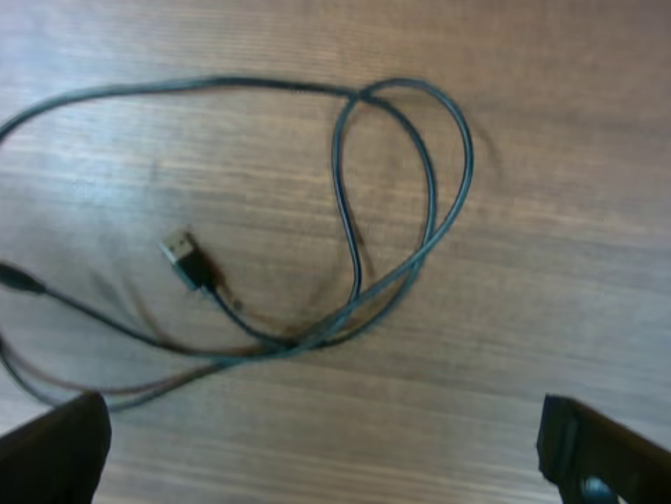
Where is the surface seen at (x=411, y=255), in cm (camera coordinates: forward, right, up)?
(21.9, 3.7, -0.2)

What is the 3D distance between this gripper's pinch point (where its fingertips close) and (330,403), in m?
0.14

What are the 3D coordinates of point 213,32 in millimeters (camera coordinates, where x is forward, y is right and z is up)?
(216, -59, 105)

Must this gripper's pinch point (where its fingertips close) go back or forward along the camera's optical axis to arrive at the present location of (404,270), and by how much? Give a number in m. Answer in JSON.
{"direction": "forward", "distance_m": 0.118}

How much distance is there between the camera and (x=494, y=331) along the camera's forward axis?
0.22 meters

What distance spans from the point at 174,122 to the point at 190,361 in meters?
0.12

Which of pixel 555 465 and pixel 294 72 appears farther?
pixel 294 72

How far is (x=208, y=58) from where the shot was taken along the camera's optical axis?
0.712 ft

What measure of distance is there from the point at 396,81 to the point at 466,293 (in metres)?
0.11

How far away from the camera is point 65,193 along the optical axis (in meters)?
0.23

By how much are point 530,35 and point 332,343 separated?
0.17m

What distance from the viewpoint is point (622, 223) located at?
0.21 meters

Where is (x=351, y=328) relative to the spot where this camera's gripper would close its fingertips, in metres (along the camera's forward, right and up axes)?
(0.129, 0.009, -0.003)

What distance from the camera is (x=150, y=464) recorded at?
9.27 inches

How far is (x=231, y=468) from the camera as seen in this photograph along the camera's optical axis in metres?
0.23

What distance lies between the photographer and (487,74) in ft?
0.69

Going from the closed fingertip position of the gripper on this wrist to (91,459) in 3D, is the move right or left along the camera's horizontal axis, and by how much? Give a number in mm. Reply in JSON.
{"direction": "left", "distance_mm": 46}

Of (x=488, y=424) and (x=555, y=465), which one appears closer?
(x=555, y=465)

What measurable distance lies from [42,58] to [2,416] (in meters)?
0.19

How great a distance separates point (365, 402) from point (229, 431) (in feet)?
0.23

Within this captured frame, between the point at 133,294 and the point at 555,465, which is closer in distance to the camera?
the point at 555,465

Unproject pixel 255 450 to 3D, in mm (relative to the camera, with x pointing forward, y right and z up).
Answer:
(232, -41, -102)

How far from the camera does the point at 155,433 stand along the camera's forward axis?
234 mm

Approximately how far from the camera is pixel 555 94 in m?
0.21

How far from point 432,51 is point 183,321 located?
178 millimetres
